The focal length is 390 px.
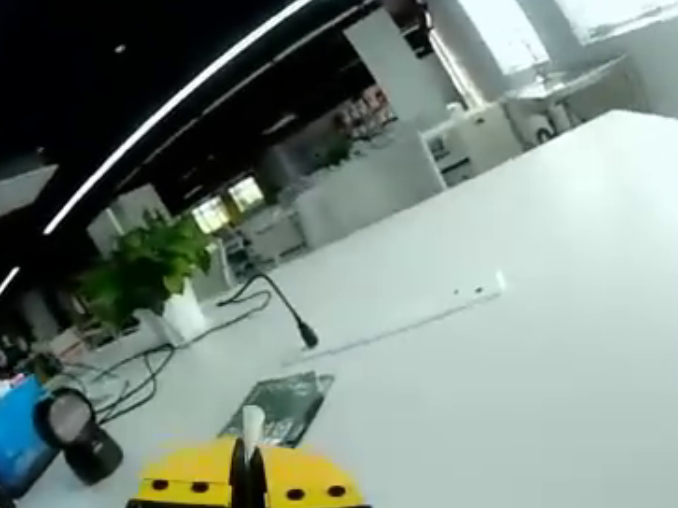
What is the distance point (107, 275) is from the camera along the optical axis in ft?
2.678

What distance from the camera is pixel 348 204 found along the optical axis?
116.0 centimetres

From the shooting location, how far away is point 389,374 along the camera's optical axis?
37.6 cm

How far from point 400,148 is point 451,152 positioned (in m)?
2.001

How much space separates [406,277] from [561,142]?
518mm

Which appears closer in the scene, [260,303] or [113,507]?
[113,507]

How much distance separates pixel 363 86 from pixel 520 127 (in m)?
3.696

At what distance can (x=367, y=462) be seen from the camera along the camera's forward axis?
0.274 m

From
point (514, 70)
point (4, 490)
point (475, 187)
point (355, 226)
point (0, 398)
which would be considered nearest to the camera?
point (4, 490)

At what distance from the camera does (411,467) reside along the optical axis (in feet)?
0.810

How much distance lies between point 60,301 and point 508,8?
6257mm

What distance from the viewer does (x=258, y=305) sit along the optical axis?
0.876 meters

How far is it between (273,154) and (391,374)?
544.2cm

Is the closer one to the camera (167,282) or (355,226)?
(167,282)

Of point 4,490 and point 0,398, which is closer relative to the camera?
point 4,490

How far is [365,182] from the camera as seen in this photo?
44.60 inches

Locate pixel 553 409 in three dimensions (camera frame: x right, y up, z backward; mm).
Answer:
(149, -102, -224)

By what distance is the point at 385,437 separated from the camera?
0.291m

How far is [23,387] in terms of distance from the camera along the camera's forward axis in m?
0.594

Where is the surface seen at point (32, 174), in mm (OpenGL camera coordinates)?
(-3092, 837, -3113)

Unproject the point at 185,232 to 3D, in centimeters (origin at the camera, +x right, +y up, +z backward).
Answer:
(-37.1, 5.3, -91.6)

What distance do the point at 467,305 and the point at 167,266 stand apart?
2.255ft

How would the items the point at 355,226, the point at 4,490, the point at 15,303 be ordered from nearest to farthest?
the point at 4,490 < the point at 355,226 < the point at 15,303
